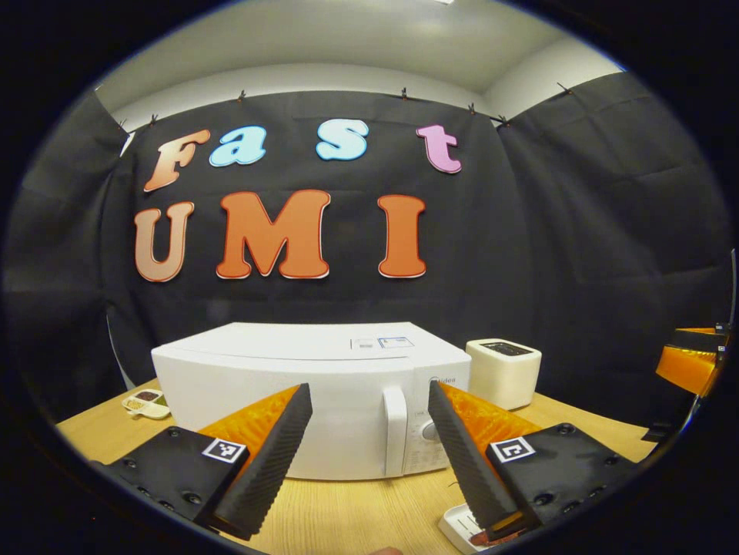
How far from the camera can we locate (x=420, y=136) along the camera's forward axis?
32.29 inches

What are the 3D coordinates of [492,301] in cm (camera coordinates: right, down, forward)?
(41.0, 8.7, 74.7)

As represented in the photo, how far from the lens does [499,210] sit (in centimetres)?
79.2

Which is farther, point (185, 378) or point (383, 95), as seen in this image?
point (383, 95)

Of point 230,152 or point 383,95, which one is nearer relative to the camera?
point 230,152

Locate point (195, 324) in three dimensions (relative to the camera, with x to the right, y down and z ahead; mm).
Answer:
(-578, 175, 661)

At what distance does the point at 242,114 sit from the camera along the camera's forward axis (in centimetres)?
73.2

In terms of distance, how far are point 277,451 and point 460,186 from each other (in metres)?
0.942

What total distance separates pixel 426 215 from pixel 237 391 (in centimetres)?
75.5

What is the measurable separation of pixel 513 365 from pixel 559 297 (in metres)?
0.433

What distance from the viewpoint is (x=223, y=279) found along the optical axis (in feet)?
2.216

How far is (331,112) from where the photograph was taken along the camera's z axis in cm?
78.4

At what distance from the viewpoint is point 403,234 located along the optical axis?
76.3cm

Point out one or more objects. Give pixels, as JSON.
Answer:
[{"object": "microwave oven", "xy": [312, 385]}]

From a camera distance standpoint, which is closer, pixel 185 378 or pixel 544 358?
pixel 185 378

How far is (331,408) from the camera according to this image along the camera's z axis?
0.234 meters

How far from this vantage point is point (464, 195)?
0.800 meters
